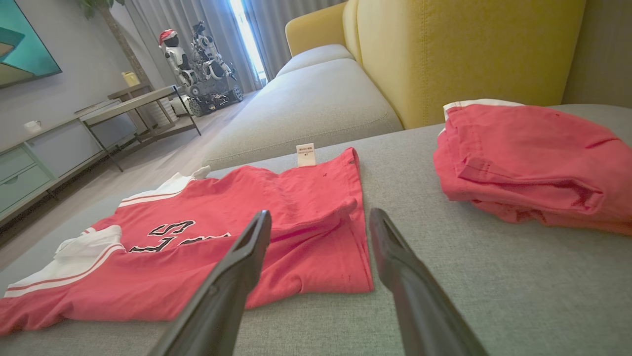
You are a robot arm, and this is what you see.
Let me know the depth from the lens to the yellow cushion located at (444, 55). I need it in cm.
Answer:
44.3 centimeters.
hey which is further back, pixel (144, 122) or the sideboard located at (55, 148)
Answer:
Pixel (144, 122).
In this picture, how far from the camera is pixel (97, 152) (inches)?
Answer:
84.4 inches.
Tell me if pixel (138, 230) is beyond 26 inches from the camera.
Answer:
Nope.
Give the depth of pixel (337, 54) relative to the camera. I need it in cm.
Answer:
166.7 centimeters.
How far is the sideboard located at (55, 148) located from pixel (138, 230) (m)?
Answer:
2.344 meters.
